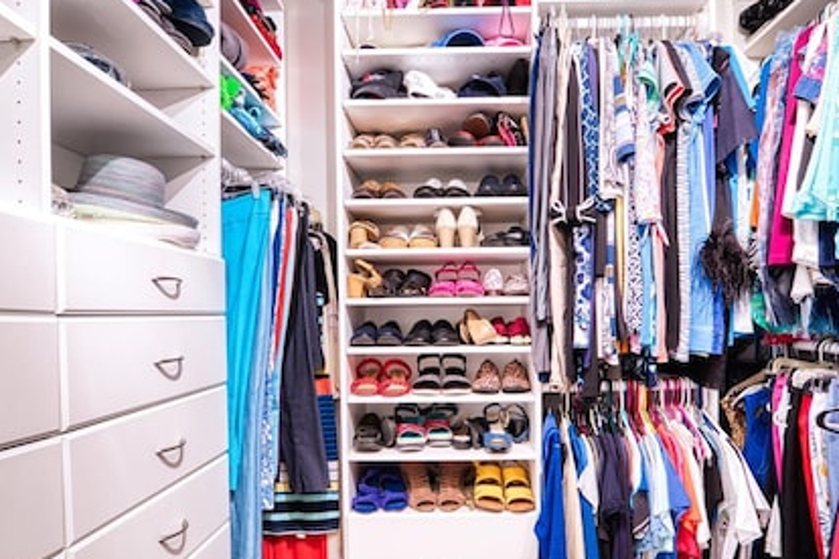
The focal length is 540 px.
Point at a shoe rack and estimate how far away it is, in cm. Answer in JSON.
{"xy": [438, 290], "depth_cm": 176.5}
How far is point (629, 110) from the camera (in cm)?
151.9
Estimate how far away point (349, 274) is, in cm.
174.1
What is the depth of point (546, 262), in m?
1.57
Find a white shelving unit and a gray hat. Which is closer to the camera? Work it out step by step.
White shelving unit: at (406, 45), depth ≈ 185.1 cm
Gray hat: at (126, 189), depth ≈ 122.9 cm
Comparison: 122.9 < 185.1
Closer: gray hat
